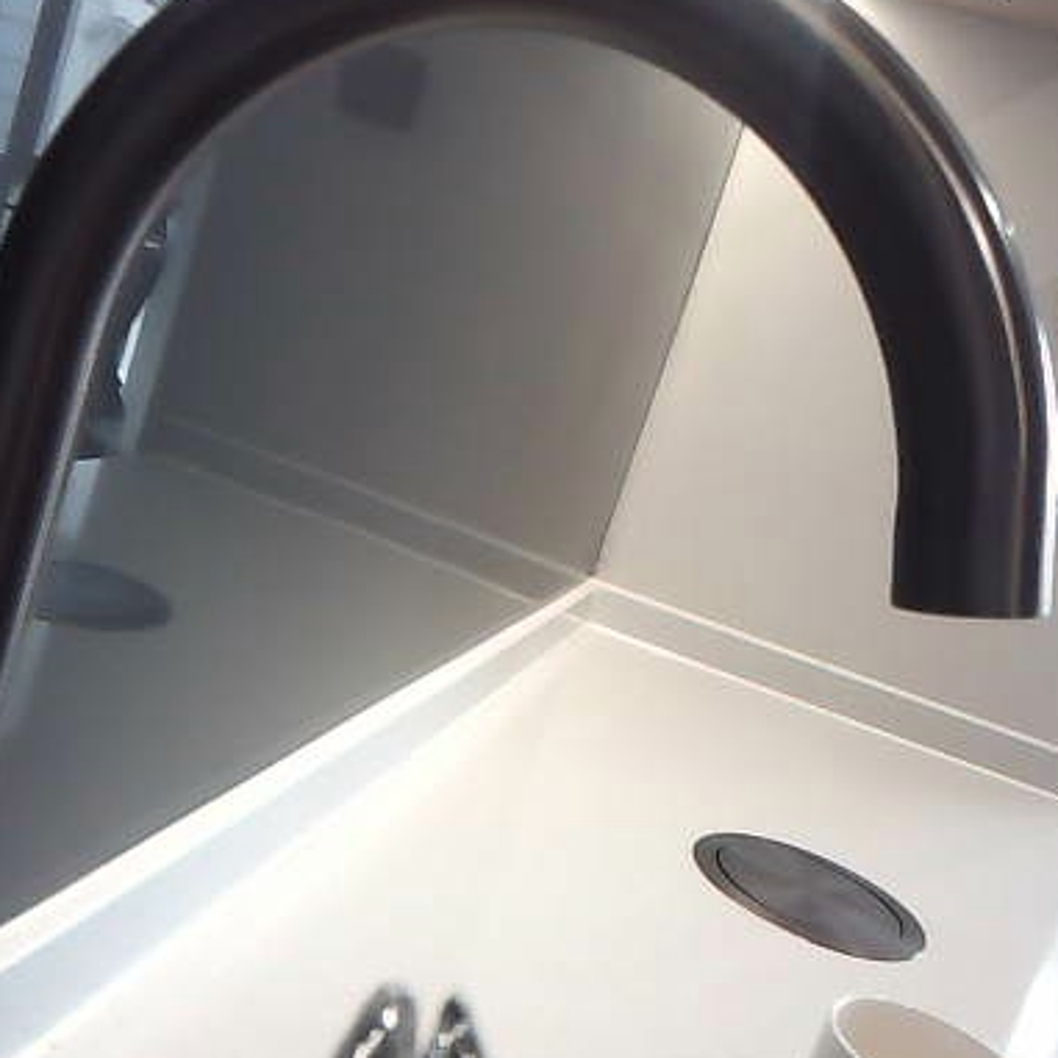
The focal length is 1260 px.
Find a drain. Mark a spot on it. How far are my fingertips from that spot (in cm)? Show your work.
Where the fingertips would meet: at (422, 1047), depth: about 9.5 cm
Drain: at (784, 884), depth: about 87.9 cm
Forward = object depth - fingertip depth = 87.9 - 9.5 = 78.4 cm
Right of the fingertips: about 17.6 cm
Down from the fingertips: about 20.1 cm
Distance = sqrt(forward^2 + right^2 + down^2) = sqrt(78.4^2 + 17.6^2 + 20.1^2) = 82.8 cm
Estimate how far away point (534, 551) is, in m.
1.116
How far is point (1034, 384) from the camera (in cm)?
19.8
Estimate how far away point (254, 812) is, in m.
0.644
